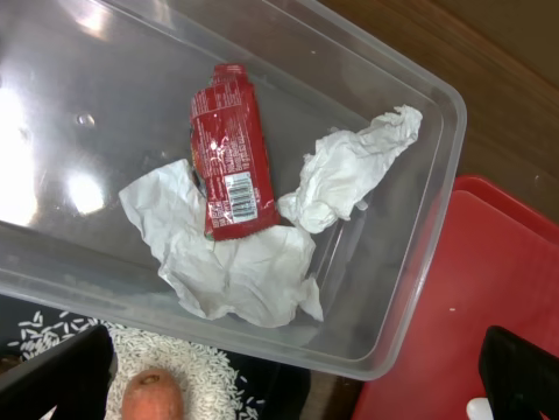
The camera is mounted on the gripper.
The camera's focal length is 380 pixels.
**Question:** the napkin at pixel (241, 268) less than 30 cm from the end effector fingertips
**Answer:** yes

**Question:** Do I correct left or right to get aligned with the red wrapper?
**Answer:** Left, as far as I can tell.

**Question:** How far ahead of the fingertips, along the gripper's axis, is the red wrapper? (in centimetres)
**Answer:** Estimated 17.0 cm.

